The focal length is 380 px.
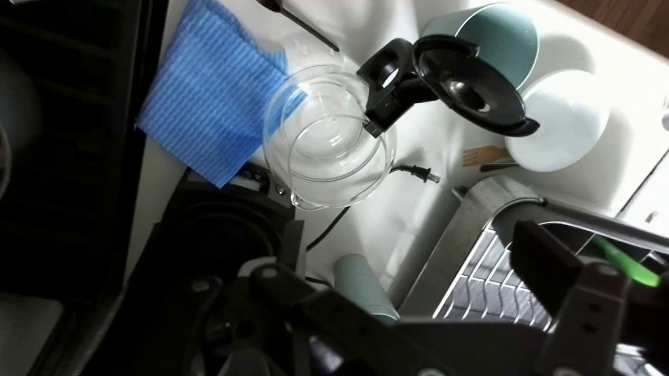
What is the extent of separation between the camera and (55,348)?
41.5 centimetres

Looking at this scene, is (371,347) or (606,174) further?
(606,174)

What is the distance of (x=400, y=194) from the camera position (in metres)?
0.559

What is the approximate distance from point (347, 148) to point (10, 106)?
34.9 cm

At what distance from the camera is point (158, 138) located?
1.469 ft

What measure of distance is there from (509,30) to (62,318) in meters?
0.577

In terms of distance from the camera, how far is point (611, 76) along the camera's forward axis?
520 mm

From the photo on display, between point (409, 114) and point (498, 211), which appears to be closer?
point (498, 211)

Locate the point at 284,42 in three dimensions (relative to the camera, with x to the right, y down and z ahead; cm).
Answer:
(-6.1, -16.9, 43.9)

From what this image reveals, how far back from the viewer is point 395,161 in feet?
1.747

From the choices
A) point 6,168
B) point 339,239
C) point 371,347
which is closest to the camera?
point 371,347

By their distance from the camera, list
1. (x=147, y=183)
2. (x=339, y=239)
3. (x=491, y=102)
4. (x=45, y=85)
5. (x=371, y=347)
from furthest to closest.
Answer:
(x=339, y=239) > (x=147, y=183) > (x=45, y=85) > (x=491, y=102) > (x=371, y=347)

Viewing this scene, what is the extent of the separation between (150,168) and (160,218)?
7.3 cm

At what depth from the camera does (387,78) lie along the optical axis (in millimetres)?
414

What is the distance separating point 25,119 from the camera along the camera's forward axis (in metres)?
0.371

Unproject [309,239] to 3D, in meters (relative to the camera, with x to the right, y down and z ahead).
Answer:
(-0.042, 0.074, 0.572)

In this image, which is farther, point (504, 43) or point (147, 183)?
point (147, 183)

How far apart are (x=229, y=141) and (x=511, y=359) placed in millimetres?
433

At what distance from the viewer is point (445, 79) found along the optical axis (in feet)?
0.903

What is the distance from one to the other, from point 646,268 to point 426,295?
0.274m

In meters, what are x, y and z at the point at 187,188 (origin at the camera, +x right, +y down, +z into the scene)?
(-0.179, -0.002, 0.458)

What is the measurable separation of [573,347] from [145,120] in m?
0.463

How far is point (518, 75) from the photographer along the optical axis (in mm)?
378
